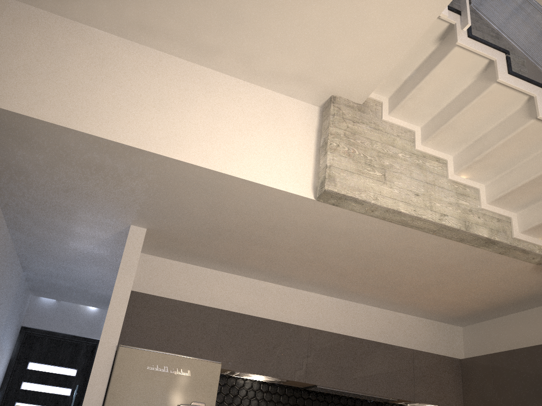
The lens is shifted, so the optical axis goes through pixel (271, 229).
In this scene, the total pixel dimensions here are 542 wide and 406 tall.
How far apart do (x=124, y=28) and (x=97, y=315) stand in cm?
483

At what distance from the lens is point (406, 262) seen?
4.12 meters

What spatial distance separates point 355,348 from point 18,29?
12.7 feet

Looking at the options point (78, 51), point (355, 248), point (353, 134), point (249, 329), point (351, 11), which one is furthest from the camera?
point (249, 329)

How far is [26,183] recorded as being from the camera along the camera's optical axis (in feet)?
11.7

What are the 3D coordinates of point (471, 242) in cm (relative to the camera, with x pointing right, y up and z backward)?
(155, -11, -362)

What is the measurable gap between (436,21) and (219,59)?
1463 mm

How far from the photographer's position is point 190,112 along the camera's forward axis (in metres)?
3.21

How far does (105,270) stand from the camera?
208 inches

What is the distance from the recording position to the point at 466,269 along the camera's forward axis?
412 cm

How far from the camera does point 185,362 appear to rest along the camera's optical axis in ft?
12.2

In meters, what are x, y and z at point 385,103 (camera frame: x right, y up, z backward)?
(0.88, 0.97, -3.63)

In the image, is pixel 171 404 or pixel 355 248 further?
pixel 355 248

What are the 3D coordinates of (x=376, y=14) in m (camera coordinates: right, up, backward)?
(0.64, 1.30, -2.84)

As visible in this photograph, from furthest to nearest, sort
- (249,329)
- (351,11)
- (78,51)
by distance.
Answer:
(249,329)
(78,51)
(351,11)

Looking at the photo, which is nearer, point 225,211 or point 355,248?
point 225,211

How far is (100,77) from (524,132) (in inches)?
110

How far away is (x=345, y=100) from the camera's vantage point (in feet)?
11.5

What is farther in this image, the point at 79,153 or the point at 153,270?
the point at 153,270

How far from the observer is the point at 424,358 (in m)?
4.94

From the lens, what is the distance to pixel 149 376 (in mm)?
3581

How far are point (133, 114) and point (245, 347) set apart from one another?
91.3 inches

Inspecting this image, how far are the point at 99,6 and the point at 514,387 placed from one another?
465 cm
